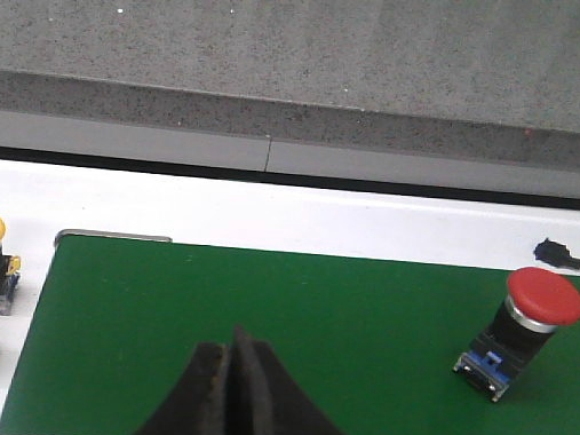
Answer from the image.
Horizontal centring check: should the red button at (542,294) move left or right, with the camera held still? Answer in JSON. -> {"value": "left"}
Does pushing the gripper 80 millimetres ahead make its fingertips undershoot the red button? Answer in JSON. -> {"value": true}
